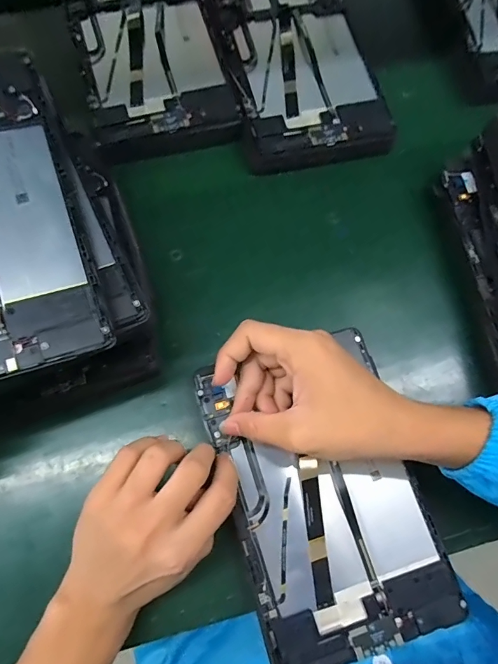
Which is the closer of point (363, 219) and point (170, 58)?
point (363, 219)

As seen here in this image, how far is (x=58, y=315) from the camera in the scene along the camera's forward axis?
246 mm

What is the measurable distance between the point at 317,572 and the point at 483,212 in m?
0.355

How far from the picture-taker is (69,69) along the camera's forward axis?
17.48 inches

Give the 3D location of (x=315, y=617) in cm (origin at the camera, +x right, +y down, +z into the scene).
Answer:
(5.0, 21.5, 27.2)

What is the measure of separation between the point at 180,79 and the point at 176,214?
15.6 centimetres

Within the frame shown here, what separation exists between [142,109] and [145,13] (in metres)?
0.132

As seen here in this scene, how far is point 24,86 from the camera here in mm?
303

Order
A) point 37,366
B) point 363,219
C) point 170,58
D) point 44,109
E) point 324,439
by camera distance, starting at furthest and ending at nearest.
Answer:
point 170,58
point 363,219
point 44,109
point 324,439
point 37,366

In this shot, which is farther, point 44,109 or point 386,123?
point 386,123

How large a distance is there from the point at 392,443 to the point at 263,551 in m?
0.131

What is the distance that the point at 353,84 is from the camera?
18.06 inches

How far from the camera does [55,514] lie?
312 mm

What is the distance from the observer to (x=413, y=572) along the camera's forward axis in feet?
0.926

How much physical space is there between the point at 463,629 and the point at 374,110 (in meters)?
0.567

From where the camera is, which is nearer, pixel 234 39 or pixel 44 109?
pixel 44 109

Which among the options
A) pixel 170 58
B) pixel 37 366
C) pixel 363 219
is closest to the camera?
pixel 37 366

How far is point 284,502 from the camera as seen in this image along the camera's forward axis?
0.987 feet

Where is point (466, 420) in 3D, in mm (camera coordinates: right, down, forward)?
(151, 63, 268)

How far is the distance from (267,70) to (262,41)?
1.57 inches

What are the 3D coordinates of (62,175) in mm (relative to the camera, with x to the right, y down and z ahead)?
(-130, -106, 288)

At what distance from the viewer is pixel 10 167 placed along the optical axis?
28.3cm

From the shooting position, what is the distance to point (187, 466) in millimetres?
251
